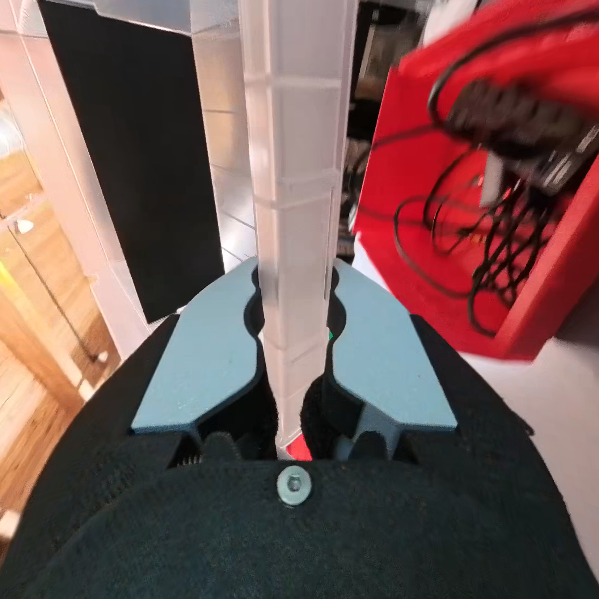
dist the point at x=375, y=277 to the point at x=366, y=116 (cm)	177.6
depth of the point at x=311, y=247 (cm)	10.4
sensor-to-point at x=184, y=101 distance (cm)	18.2
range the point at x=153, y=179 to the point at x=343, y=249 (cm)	291.7
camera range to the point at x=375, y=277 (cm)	61.6
